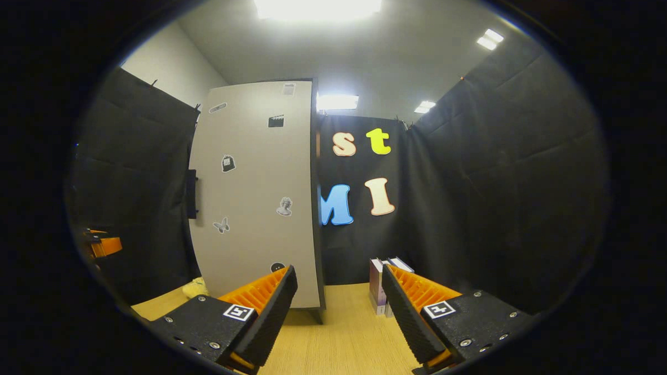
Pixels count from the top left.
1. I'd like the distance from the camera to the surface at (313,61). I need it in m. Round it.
About 1.76 metres.
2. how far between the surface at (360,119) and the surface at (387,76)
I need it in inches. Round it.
It's about 56 inches.
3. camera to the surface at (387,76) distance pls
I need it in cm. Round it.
Depth: 205 centimetres.
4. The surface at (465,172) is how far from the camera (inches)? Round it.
It's 28 inches away.
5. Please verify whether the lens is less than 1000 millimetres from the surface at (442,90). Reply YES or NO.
NO
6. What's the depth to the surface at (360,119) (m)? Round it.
Roughly 1.42 metres from the viewpoint.
